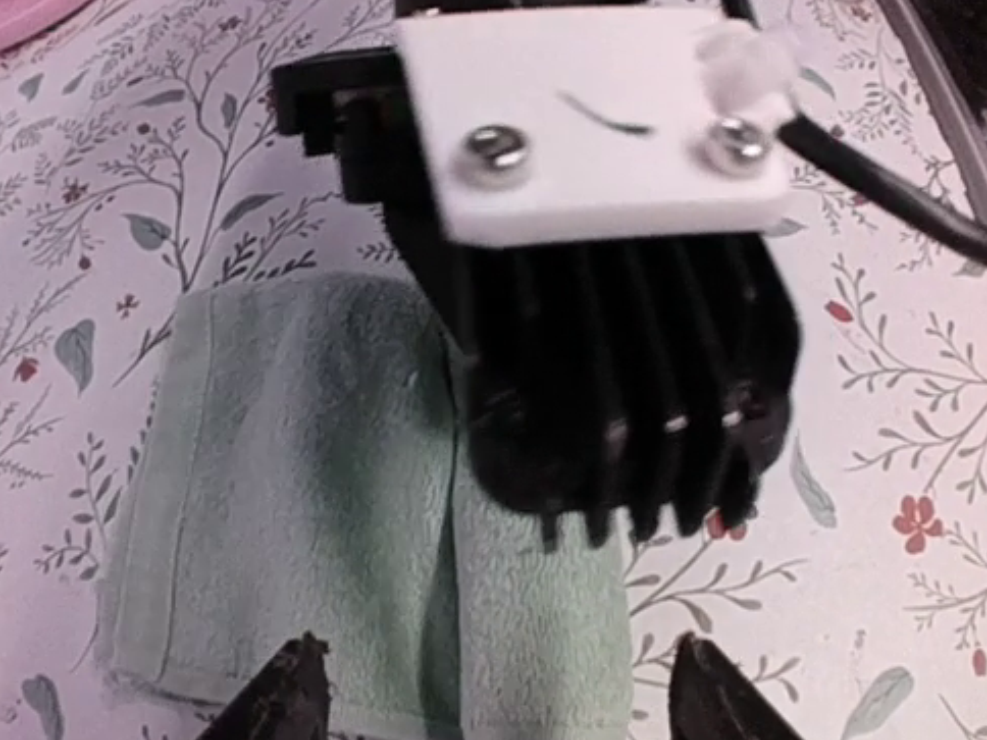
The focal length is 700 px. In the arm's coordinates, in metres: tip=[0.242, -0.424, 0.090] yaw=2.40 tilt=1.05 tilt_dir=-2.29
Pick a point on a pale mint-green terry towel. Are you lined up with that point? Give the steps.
Pale mint-green terry towel: pixel (306, 498)
Going straight down, the gripper lands at: (509, 698)
Error right in the picture ≈ -0.054 m
Error up in the picture ≈ 0.052 m
Picture right, in the arm's axes = (cos(yaw), sin(yaw)) = (cos(2.40), sin(2.40)) = (-0.737, 0.675)
Picture up, in the arm's axes = (-sin(yaw), cos(yaw)) = (-0.675, -0.737)
Move = error right × picture right + error up × picture up = -0.054 × (-0.737, 0.675) + 0.052 × (-0.675, -0.737) = (0.005, -0.075) m
New position = tip + move = (0.242, -0.424) + (0.005, -0.075) = (0.247, -0.499) m
Length of the move = √(0.005² + (-0.075)²) = 0.075 m
Lined up (within 0.02 m)? 0.075 ≥ 0.02, so no
